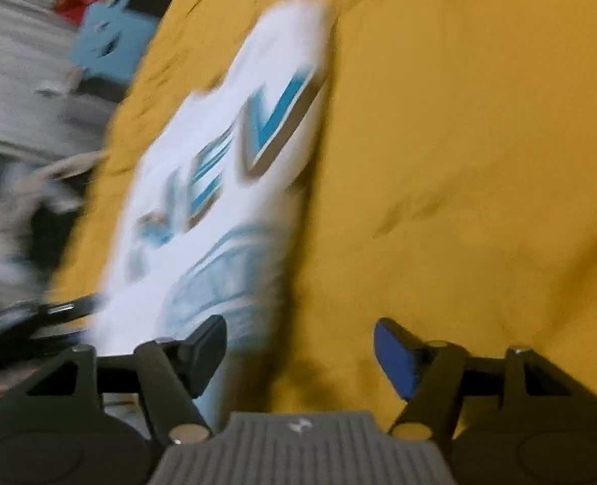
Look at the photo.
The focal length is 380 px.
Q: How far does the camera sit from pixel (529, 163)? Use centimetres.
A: approx. 12.5 centimetres
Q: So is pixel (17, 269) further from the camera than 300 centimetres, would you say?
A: no
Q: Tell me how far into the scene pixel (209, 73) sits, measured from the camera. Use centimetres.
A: approx. 44.7 centimetres
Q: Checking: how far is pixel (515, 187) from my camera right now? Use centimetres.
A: approx. 12.7 centimetres
